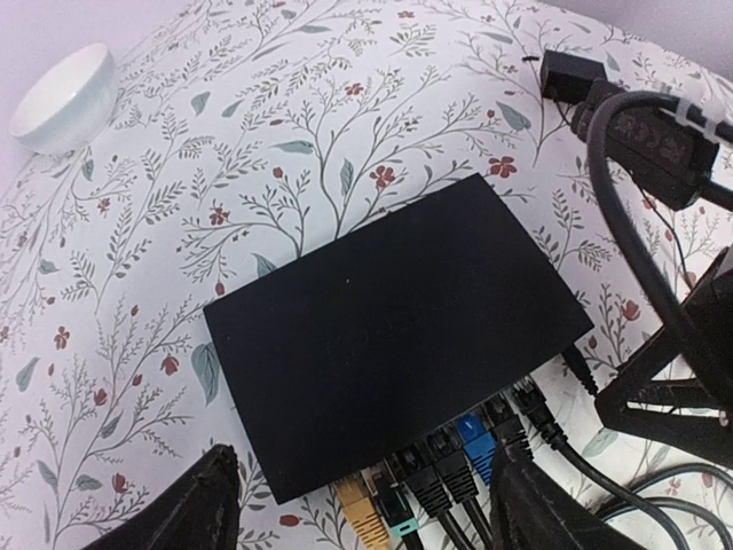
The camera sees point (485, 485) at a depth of 14.0 cm.
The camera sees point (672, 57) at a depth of 27.3 cm.
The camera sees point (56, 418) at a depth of 18.6 cm.
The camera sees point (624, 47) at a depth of 28.1 cm.
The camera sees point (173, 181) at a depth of 25.5 cm.
